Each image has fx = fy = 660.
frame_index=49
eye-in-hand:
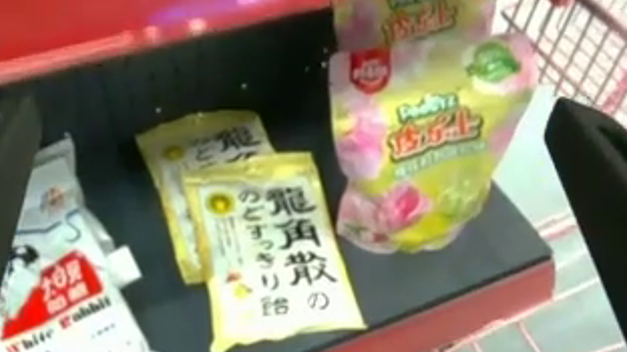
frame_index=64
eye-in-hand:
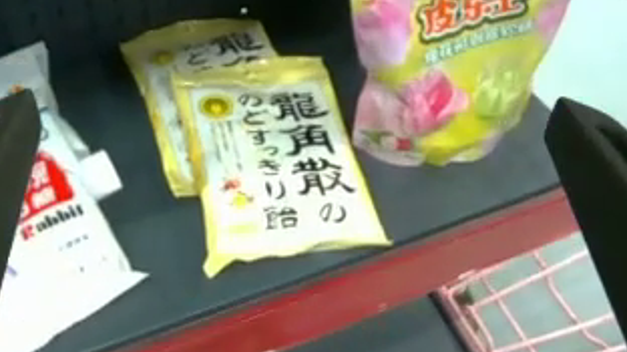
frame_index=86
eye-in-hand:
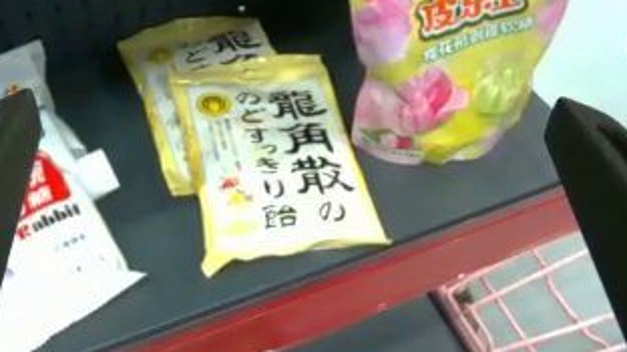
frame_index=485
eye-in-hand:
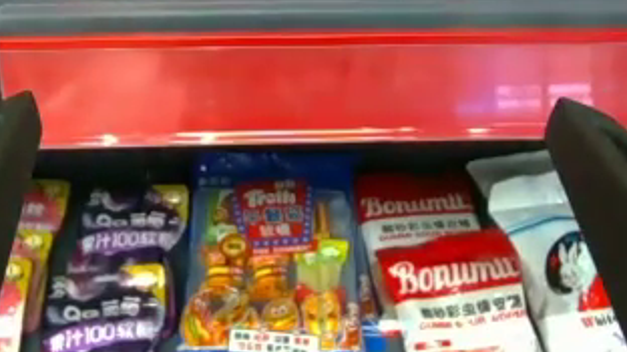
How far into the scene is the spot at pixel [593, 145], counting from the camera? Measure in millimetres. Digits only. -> 119
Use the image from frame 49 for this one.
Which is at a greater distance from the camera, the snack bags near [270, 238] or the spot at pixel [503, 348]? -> spot at pixel [503, 348]
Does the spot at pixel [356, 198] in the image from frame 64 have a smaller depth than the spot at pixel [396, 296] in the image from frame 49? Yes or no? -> Yes.
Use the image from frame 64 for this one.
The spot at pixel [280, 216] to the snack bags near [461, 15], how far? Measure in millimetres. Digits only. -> 187
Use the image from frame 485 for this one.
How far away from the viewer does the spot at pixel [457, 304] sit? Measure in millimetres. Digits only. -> 589
